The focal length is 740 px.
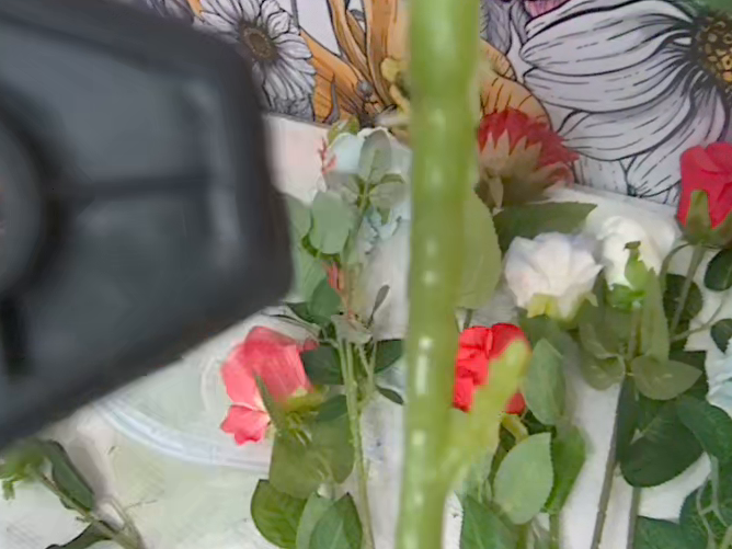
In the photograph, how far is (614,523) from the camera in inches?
15.92

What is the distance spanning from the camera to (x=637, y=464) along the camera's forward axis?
413mm

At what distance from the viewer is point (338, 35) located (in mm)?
630

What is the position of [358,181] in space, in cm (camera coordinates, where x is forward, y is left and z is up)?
(55.1, 0.4, 6.0)

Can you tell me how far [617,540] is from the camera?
39.8 centimetres

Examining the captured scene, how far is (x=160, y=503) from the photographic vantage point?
0.500 metres

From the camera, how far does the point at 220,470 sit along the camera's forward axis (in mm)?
503

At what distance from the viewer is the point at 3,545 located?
52.0cm

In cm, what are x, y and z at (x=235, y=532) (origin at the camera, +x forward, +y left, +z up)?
(47.2, 8.5, -15.9)

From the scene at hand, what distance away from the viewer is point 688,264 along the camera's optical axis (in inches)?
19.21

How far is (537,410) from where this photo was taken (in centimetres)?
43.0

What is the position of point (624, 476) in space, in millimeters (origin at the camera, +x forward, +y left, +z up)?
(412, -151, -111)
